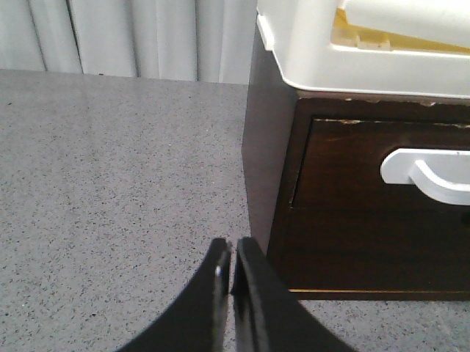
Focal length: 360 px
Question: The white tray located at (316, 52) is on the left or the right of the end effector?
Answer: right

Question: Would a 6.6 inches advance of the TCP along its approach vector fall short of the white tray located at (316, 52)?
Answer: no

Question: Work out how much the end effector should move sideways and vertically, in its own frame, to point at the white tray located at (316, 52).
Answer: right 2.0 inches / up 2.2 inches

